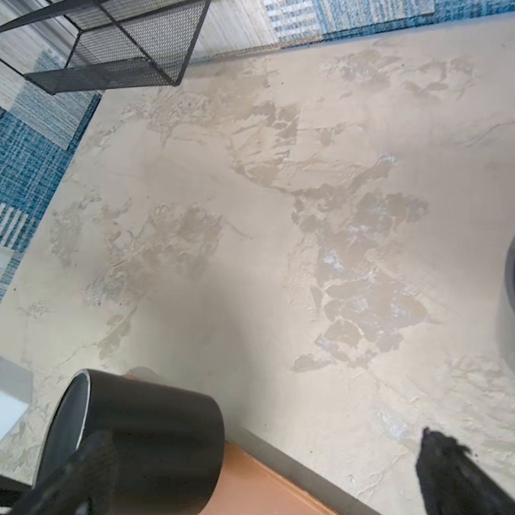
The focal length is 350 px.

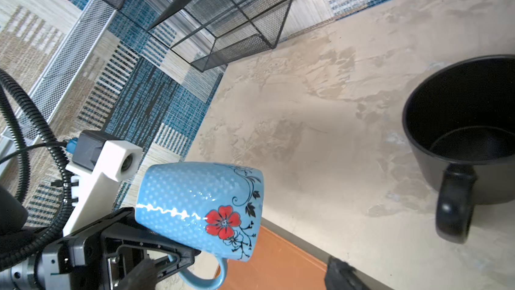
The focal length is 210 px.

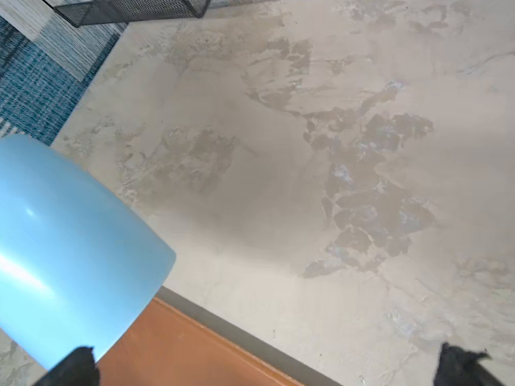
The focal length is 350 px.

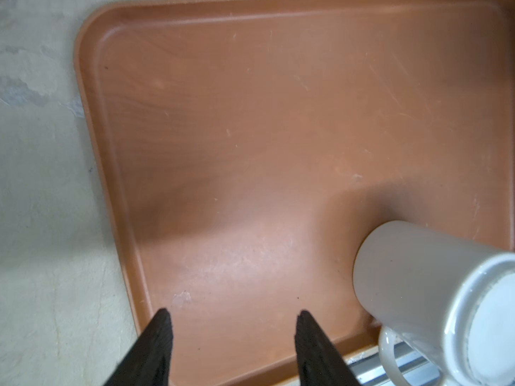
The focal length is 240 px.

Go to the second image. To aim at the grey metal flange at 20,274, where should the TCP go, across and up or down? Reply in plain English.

Pointing the fingers straight at the grey metal flange at 20,274 calls for a shift of 19.3 cm left and 8.1 cm down.

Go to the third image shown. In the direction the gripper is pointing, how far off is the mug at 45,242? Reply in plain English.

Depth-wise, along the approach, the mug at 45,242 lies in front of the fingers by 6.7 cm.

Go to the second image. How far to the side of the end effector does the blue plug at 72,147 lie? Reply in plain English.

Compared with the fingertips, the blue plug at 72,147 sits off to the side by 15.4 cm left.

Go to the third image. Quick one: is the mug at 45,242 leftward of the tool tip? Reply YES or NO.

YES

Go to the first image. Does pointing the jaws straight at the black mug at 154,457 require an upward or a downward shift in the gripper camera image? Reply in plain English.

Pointing the TCP at the black mug at 154,457 means moving it in the image down.

